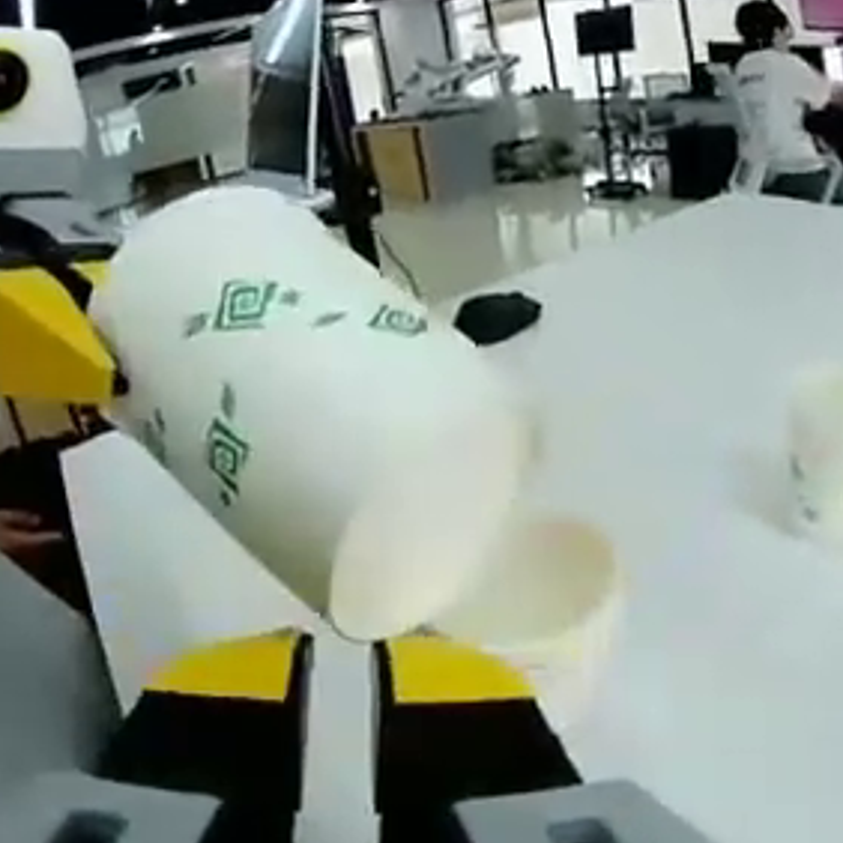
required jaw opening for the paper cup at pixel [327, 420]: 5.3 cm
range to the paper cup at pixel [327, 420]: 9.4 cm
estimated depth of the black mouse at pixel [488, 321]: 61.8 cm
